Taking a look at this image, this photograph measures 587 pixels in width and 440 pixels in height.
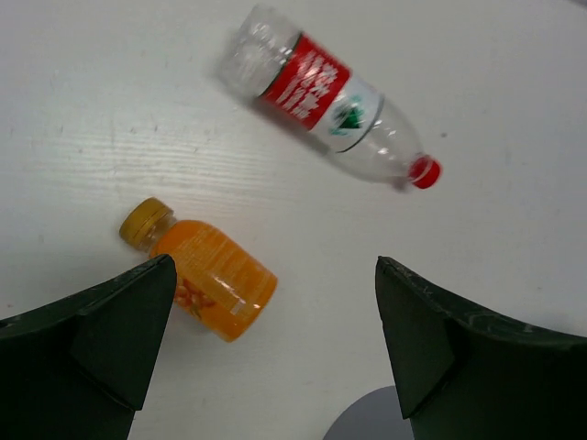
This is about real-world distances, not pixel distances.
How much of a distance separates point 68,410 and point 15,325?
0.022m

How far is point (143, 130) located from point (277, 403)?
10.96 inches

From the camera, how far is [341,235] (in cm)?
36.6

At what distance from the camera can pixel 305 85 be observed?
0.278 meters

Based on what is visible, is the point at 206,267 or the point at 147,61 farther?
the point at 147,61

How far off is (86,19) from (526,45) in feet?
1.652

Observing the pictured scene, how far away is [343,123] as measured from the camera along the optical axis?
0.974ft

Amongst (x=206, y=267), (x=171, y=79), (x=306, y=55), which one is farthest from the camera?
(x=171, y=79)

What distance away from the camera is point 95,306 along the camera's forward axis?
90 millimetres

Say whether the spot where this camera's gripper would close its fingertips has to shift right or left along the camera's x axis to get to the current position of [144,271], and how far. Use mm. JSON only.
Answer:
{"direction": "left", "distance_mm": 43}

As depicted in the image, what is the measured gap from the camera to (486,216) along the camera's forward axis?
0.446 metres

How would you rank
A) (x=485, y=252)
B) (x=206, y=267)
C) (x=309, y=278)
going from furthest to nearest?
1. (x=485, y=252)
2. (x=309, y=278)
3. (x=206, y=267)

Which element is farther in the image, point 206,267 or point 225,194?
point 225,194

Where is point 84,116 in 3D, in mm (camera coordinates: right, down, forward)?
(-154, -82, 273)

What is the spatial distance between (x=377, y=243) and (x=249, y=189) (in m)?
0.151

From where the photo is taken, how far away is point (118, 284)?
0.108 meters

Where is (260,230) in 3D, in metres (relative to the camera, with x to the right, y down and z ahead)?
(-0.024, 0.007, 0.332)

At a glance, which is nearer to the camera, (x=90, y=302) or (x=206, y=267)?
(x=90, y=302)

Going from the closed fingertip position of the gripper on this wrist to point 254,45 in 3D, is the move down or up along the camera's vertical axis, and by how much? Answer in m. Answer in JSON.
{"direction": "up", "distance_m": 0.150}

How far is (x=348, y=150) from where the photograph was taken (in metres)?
0.319

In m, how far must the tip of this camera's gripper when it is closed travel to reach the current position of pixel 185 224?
0.133

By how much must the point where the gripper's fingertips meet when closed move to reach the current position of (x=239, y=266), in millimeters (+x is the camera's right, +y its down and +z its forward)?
(-28, 14, 110)

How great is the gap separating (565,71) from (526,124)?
0.363ft

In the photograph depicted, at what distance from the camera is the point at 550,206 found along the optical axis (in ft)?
1.621

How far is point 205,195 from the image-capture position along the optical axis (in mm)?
311

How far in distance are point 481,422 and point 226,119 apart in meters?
0.292

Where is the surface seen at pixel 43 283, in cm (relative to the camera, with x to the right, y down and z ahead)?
(-18.3, 4.5, 26.8)
